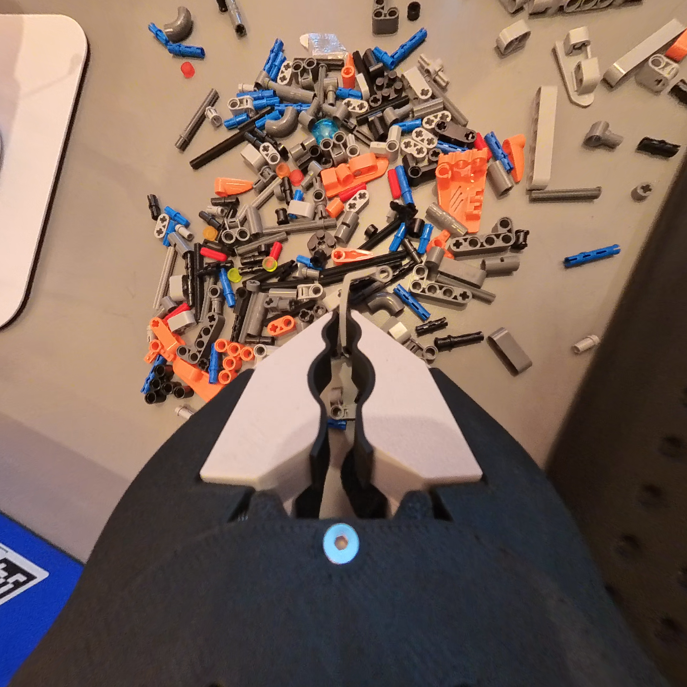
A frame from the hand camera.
Quick check: how far is the point at <594, 458> from the point at <388, 197>?
A) 6.3 in
B) 12.2 in
C) 1.7 in
D) 3.3 in

A

Check if the point at <594, 458> is closer to camera than the point at <495, 464>.
A) No
B) Yes

A

I want to know how far the point at <598, 25> is from the camera.
A) 6.1 in
B) 13.4 in

A

How far away does the point at <556, 115> sit from the point where this was shot?
A) 4.2 in
B) 6.1 in
C) 12.6 in
D) 8.7 in

B

